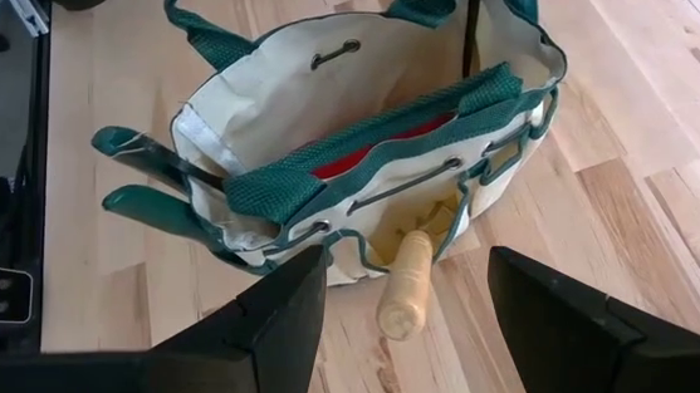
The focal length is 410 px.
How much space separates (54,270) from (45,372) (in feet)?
1.302

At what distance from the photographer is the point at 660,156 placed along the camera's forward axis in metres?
0.286

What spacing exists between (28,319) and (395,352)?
0.295 metres

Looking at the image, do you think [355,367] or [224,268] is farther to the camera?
[224,268]

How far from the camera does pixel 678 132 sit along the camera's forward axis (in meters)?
0.289

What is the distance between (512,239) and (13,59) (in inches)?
21.89

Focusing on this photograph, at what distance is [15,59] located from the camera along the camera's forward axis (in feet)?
1.542

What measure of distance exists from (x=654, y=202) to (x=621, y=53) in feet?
0.435

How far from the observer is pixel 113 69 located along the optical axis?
435mm

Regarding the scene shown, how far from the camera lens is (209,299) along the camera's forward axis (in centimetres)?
32.1

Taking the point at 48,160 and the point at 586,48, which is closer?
the point at 586,48

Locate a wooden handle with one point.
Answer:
(406,294)

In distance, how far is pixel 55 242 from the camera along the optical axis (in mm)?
370

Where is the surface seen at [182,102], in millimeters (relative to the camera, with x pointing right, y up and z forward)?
(-160, 91, 399)

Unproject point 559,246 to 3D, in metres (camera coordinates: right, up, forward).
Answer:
(0.149, -0.036, 0.280)

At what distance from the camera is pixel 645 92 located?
305mm

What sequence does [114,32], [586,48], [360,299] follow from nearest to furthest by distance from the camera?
1. [360,299]
2. [586,48]
3. [114,32]

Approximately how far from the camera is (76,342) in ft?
1.087
